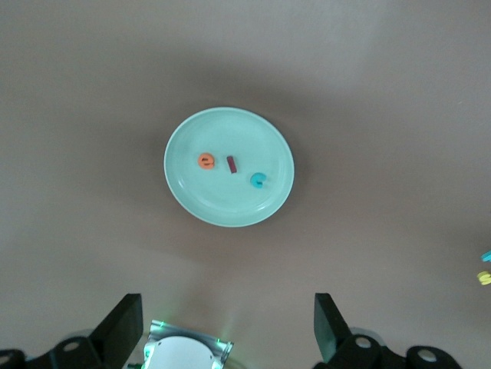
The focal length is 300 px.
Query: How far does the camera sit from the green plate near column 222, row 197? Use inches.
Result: approximately 19.5 in
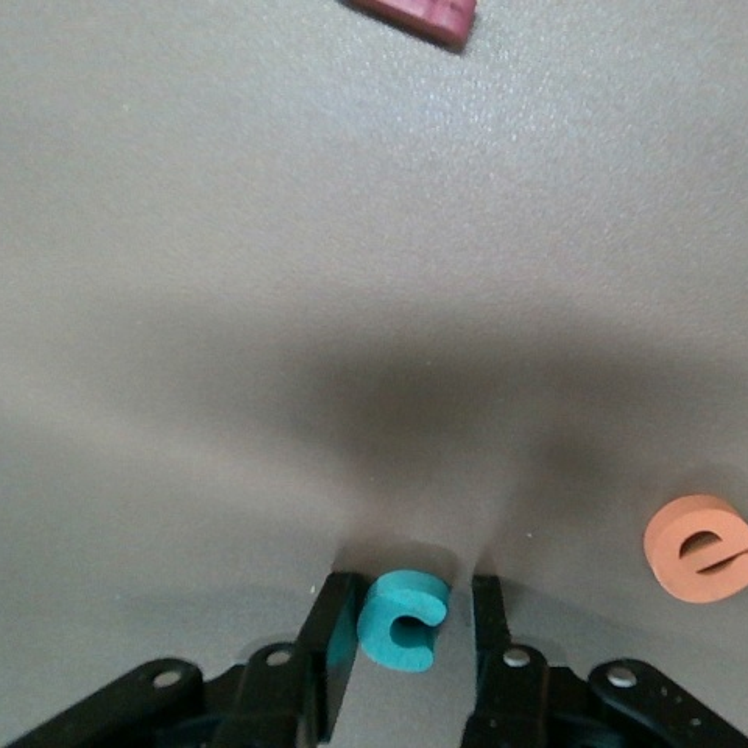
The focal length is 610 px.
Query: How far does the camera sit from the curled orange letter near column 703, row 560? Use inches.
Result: approximately 5.7 in
